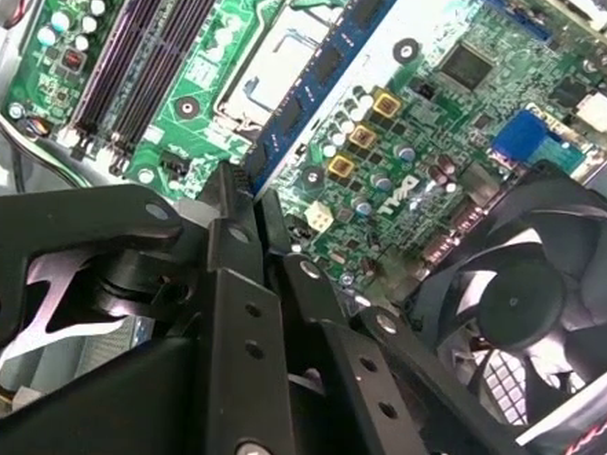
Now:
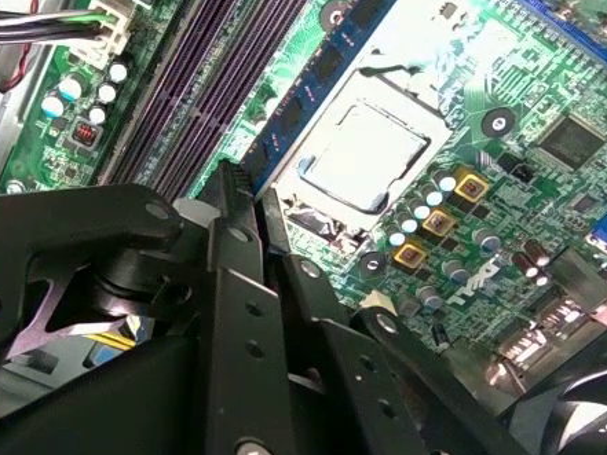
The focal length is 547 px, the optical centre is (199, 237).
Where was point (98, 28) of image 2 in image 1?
out of view
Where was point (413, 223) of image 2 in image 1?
[341, 137]
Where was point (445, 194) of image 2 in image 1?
[367, 112]
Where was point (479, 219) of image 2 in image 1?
[398, 135]
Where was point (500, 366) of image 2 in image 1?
[426, 269]
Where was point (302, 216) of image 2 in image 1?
[251, 132]
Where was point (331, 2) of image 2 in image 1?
out of view
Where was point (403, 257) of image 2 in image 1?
[336, 167]
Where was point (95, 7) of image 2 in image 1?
out of view
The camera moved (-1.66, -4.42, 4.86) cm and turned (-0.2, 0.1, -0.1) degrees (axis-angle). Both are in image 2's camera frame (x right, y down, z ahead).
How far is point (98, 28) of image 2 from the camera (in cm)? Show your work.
Match in image 1: out of view, so can't triangulate
Depth by eye ~ 16.3 cm
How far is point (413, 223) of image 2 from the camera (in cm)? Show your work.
Match in image 1: (341, 137)
Lens distortion: small
Without the rotation = (341, 137) rotated by (0.2, -0.1, 0.1) degrees = (340, 135)
Parallax in y = 135 - 223 = -88 px
Pixels from centre = 135 - 237 = -102 px
Depth = (focal length * move down - pixels from centre * move ahead) / parallax = (547 * (-4.42) - (-102) * 4.86) / (-88) = (-2417.74 - (-495.72)) / (-88) = -1922.02 / (-88) = 21.8 cm
